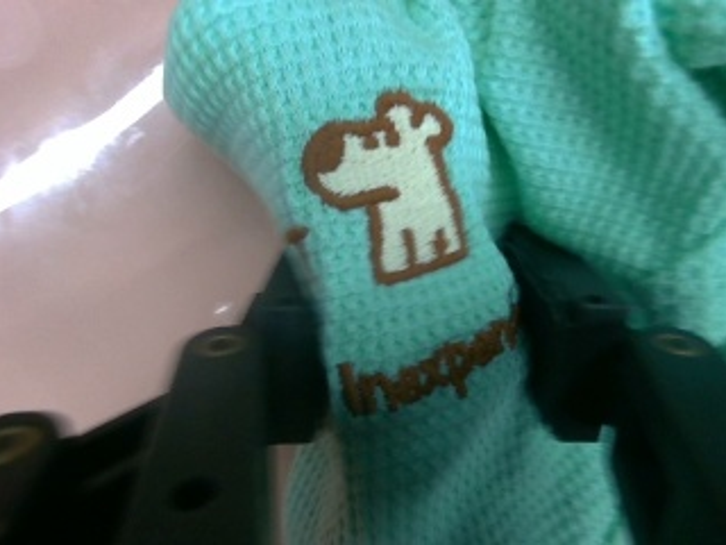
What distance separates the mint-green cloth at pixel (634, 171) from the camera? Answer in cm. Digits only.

8.0

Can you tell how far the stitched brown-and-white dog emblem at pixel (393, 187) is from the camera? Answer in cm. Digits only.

7.4

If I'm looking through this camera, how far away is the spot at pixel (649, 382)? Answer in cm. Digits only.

6.3

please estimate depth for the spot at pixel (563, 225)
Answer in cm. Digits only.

8.6

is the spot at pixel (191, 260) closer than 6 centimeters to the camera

Nope

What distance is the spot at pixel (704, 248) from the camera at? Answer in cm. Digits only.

7.9

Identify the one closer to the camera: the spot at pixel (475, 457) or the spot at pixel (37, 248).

spot at pixel (475, 457)

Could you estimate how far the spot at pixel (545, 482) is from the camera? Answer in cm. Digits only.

8.0

